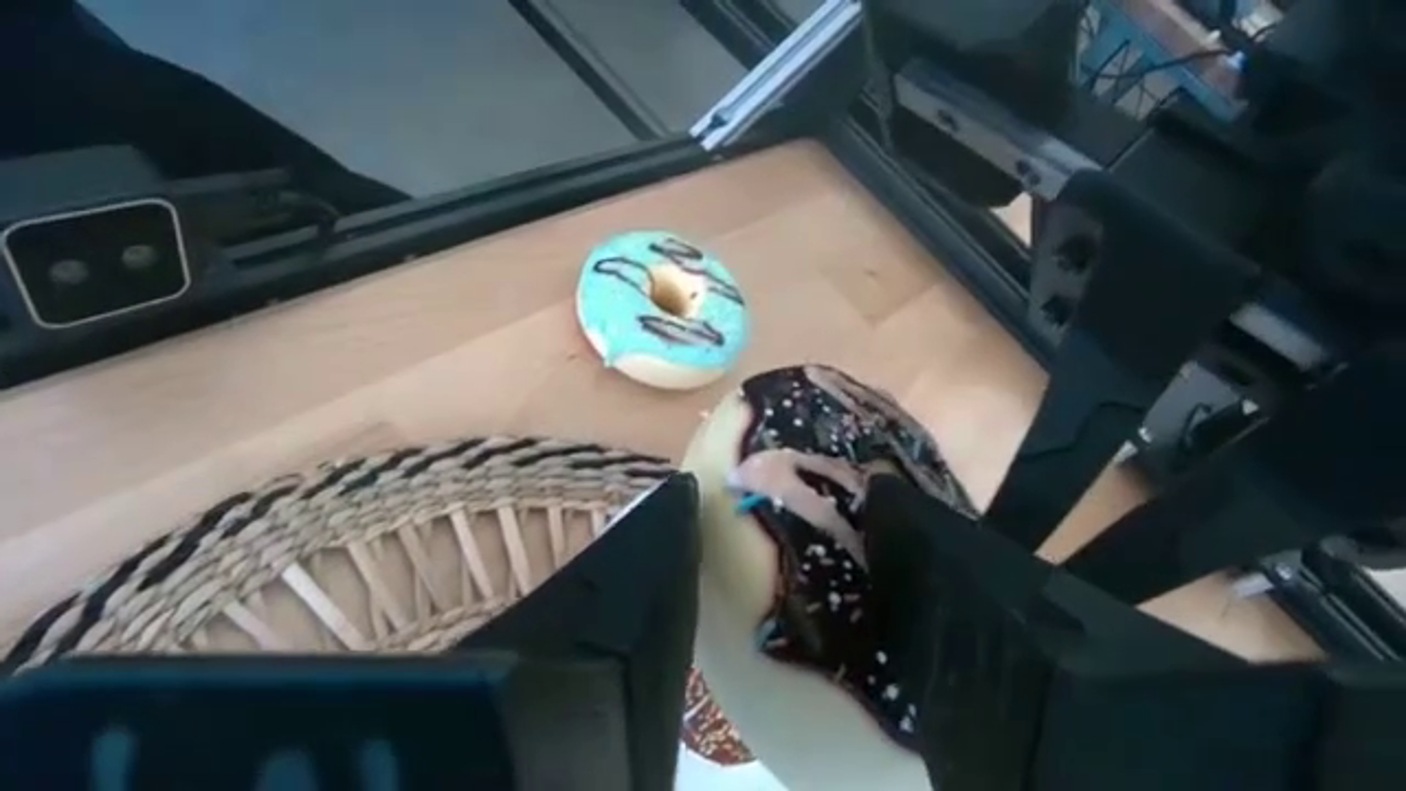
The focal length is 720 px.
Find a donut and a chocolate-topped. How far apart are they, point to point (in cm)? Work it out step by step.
Donut: pixel (662, 306), depth ≈ 33.3 cm
Chocolate-topped: pixel (831, 431), depth ≈ 11.7 cm
Offset across the image ≈ 6.2 cm
Depth offset = 33.3 - 11.7 = 21.6 cm
Total distance = √(offset across the image² + depth offset²) = √(6.2² + 21.6²) = 22.5 cm
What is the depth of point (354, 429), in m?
0.259
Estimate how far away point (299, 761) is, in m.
0.035
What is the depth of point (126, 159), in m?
0.217
